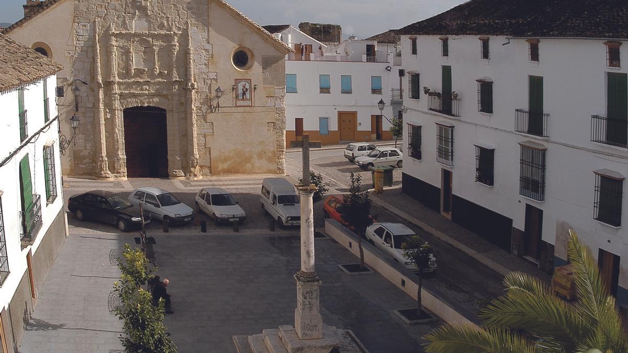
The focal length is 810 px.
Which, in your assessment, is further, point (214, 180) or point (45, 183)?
point (214, 180)

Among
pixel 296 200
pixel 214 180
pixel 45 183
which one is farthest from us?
pixel 214 180

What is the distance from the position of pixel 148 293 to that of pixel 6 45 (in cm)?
1094

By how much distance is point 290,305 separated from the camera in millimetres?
23297

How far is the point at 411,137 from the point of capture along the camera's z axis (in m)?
37.4

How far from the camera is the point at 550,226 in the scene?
26797 mm

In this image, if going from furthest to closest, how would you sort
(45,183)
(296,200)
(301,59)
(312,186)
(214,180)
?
1. (301,59)
2. (214,180)
3. (296,200)
4. (45,183)
5. (312,186)

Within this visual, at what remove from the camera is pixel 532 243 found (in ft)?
92.9

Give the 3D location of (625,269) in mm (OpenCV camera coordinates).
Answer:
(8901, 2661, 23000)

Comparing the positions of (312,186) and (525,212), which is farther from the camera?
(525,212)

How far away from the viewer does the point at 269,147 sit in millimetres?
39219

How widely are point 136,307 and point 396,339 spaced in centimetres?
798

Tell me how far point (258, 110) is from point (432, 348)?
91.5 ft

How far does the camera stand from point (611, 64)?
23.6 m

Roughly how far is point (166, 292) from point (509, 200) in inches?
530

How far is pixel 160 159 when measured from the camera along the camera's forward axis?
3956cm

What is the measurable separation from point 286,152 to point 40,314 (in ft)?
102

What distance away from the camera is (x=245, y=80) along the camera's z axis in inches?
1515

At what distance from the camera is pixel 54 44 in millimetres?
36719

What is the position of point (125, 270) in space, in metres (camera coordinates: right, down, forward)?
(-4.32, 2.15, 18.48)

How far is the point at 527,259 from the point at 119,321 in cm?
1465

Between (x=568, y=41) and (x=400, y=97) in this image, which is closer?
(x=568, y=41)

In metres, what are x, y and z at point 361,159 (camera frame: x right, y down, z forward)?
(2.62, -0.93, 44.56)
